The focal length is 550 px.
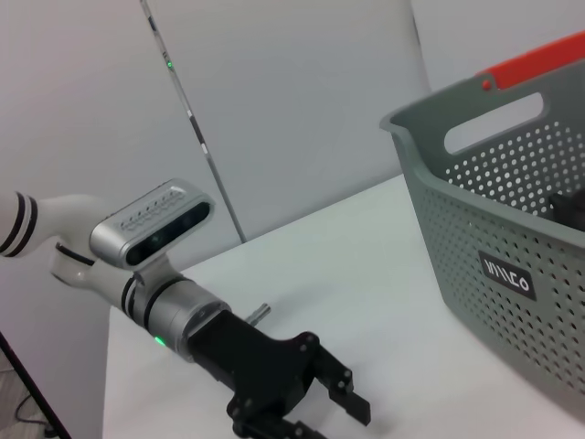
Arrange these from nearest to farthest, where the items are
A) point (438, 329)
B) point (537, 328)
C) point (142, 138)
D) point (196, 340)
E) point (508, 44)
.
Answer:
point (537, 328), point (196, 340), point (438, 329), point (508, 44), point (142, 138)

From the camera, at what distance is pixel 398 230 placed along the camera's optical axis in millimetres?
720

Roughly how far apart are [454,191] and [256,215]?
0.52m

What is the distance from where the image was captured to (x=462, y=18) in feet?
2.47

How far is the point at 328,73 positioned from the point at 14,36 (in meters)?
0.43

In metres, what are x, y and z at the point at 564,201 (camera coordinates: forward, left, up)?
(0.554, -0.263, 0.020)

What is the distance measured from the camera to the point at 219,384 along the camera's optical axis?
21.63 inches

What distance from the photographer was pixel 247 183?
2.812ft

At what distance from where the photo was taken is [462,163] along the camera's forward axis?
54.2 centimetres

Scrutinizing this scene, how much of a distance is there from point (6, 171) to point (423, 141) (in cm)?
57.5

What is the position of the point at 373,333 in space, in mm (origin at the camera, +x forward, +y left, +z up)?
(538, -72, -109)

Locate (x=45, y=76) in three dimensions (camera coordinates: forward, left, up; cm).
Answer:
(73.9, 33.5, 19.2)

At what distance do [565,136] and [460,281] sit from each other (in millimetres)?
217

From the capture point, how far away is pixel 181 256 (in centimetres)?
86.7

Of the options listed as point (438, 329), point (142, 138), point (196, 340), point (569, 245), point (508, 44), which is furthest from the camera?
point (142, 138)

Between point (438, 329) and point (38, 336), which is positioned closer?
point (438, 329)

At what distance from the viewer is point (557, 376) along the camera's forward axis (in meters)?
0.37

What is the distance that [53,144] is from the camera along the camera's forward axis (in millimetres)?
770

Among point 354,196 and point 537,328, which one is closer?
point 537,328

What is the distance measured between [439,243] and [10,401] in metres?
1.82

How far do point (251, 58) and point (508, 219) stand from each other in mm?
557

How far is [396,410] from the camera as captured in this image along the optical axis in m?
0.44

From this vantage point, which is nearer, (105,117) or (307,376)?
(307,376)
